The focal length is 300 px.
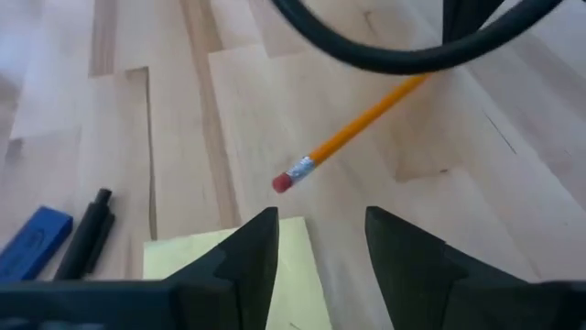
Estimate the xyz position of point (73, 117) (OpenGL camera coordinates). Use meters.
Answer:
(-0.147, 0.033, -0.195)

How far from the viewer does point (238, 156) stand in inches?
6.90

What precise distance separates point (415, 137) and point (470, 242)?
0.067 metres

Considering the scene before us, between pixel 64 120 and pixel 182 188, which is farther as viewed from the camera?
pixel 64 120

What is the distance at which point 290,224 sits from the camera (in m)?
0.152

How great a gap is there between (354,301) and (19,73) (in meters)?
0.283

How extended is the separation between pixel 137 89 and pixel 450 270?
0.719ft

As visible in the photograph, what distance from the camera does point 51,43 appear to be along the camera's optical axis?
0.244 m

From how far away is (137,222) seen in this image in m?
0.154

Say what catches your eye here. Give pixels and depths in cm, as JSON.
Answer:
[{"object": "black pen", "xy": [87, 234], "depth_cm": 14.6}]

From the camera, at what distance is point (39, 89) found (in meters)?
0.211

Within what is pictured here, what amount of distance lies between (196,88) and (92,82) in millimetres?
80

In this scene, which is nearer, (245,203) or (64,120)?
(245,203)

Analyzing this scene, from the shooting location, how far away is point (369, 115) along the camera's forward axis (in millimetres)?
184

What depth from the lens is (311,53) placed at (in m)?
0.222

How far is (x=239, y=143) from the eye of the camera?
0.591 feet

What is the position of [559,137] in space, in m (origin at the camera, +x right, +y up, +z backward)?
(0.159, 0.018, -0.177)

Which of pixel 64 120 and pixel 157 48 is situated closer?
pixel 64 120
